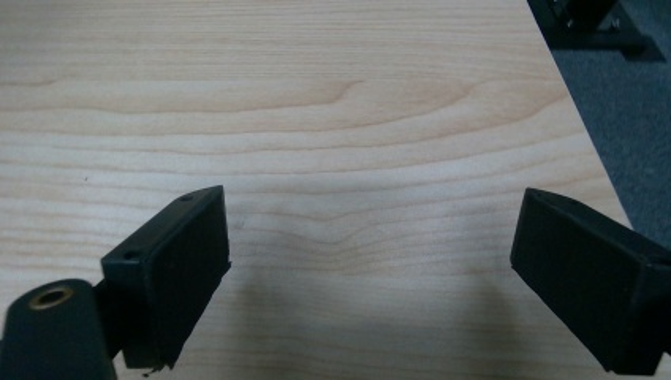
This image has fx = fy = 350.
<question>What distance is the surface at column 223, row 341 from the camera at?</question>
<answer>98 mm</answer>
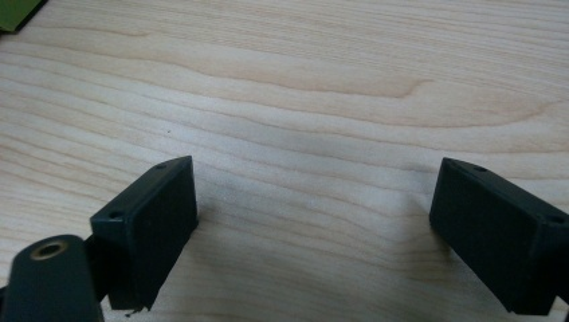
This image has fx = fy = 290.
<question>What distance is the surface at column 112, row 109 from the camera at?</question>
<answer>123 mm</answer>
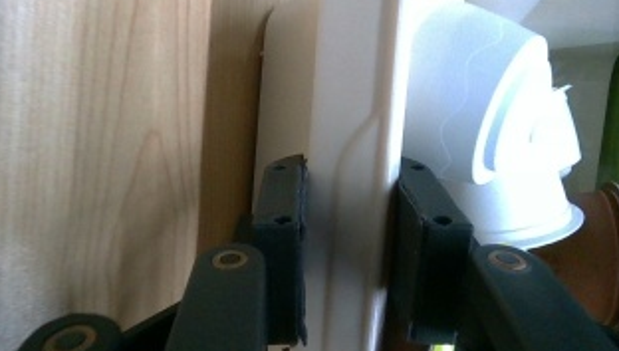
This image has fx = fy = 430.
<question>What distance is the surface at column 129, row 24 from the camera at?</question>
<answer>92 mm</answer>
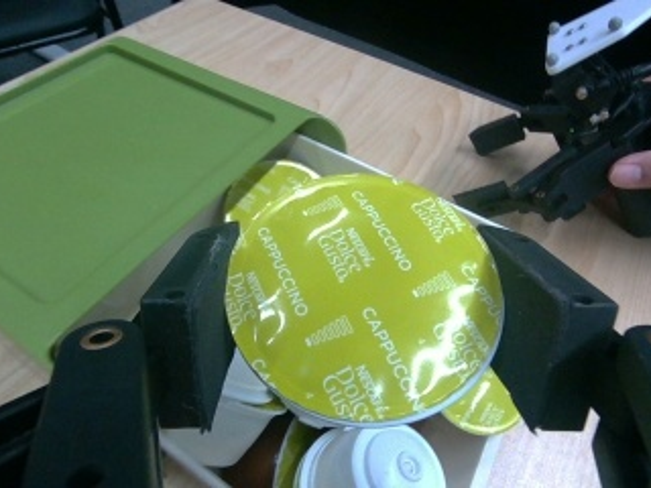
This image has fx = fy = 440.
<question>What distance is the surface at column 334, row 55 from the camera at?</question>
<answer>478 mm</answer>
